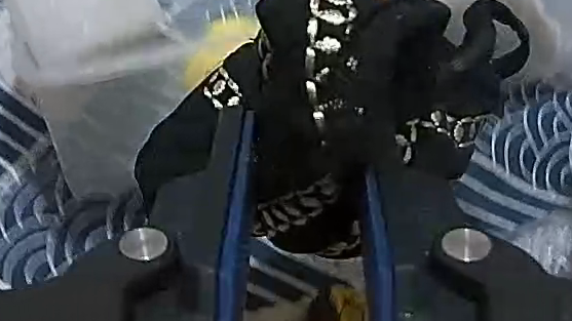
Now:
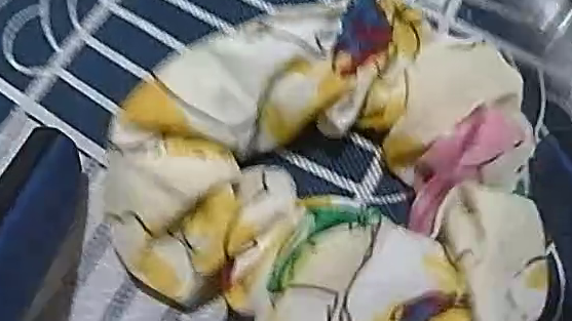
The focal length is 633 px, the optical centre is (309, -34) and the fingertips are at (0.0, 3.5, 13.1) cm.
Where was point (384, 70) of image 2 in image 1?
out of view
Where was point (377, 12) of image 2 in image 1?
[329, 307]
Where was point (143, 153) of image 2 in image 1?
out of view
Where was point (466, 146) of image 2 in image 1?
out of view
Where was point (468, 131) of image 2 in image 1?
out of view
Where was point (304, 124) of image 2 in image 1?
out of view
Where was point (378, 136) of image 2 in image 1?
out of view
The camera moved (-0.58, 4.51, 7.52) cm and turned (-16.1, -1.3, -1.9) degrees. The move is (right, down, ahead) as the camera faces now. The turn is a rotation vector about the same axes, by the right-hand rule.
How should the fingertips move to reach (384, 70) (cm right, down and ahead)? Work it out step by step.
Match in image 1: out of view, so can't triangulate
Depth by eye ≈ 12.4 cm
Right of the camera = (x − centre x) × depth / focal length = (384 − 309) × 12.4 / 633 = 1.5 cm
Down from the camera = (y − centre y) × depth / focal length = (70 − (-34)) × 12.4 / 633 = 2.0 cm
Offset = (right, down, depth) − fingertips = (1.5, 2.0, 12.4) − (0.0, 3.5, 13.1) = (1.5, -1.5, -0.7) cm
Between the fingers? maybe
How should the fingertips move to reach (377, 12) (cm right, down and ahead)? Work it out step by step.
Match in image 1: (329, 307)
Lens distortion: too large to triangulate
Depth by eye ≈ 12.7 cm
Right of the camera = (x − centre x) × depth / focal length = (377 − 309) × 12.7 / 633 = 1.4 cm
Down from the camera = (y − centre y) × depth / focal length = (12 − (-34)) × 12.7 / 633 = 0.9 cm
Offset = (right, down, depth) − fingertips = (1.4, 0.9, 12.7) − (0.0, 3.5, 13.1) = (1.4, -2.6, -0.4) cm
Between the fingers? no
